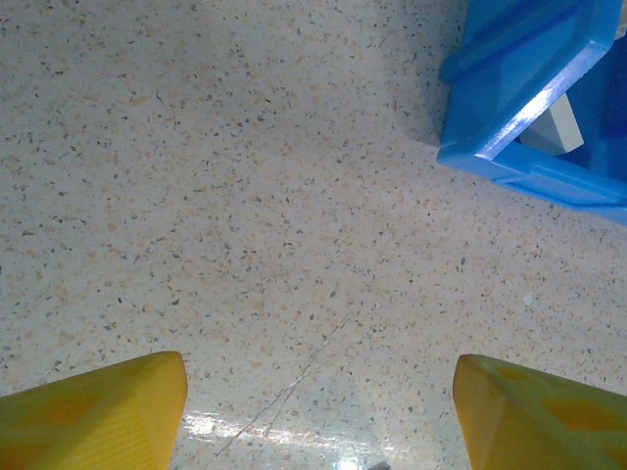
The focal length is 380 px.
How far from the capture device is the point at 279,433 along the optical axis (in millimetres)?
229

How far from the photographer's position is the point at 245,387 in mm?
223

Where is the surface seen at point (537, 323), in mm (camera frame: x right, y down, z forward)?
(165, 66, 278)

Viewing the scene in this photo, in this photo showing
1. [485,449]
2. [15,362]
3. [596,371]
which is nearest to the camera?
[485,449]

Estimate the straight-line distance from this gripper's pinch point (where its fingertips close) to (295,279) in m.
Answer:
0.14

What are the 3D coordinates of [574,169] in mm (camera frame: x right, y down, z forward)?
(146, -36, 211)

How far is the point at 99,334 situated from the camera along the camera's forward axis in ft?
0.66

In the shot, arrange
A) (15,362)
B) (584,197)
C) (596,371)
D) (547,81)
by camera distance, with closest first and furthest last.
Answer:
(547,81) < (15,362) < (584,197) < (596,371)

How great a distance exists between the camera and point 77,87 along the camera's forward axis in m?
0.20

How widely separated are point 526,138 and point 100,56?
26.7cm

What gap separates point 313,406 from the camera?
0.23m

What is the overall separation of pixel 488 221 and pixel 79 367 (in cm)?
26.5

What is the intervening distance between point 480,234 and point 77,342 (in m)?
0.25

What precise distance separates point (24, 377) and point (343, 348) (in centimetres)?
17.2

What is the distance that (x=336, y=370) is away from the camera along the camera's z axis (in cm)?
23.8

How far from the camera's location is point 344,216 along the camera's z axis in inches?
9.29

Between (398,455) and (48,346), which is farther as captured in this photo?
(398,455)

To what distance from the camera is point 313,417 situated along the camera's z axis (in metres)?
0.23

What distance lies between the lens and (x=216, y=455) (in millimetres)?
219

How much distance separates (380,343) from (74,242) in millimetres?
186

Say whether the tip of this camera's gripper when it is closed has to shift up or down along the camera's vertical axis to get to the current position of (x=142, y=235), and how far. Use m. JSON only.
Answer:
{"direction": "up", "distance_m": 0.034}

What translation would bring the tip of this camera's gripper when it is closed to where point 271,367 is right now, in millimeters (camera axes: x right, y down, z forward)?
(-26, 45, 134)

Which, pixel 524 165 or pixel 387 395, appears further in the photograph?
pixel 387 395

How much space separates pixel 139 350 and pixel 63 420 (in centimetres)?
14.9

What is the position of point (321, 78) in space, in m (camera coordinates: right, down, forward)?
(0.005, -0.094, 0.229)

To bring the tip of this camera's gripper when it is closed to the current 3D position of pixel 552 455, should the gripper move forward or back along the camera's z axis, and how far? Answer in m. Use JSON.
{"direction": "back", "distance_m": 0.037}

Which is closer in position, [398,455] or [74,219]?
[74,219]
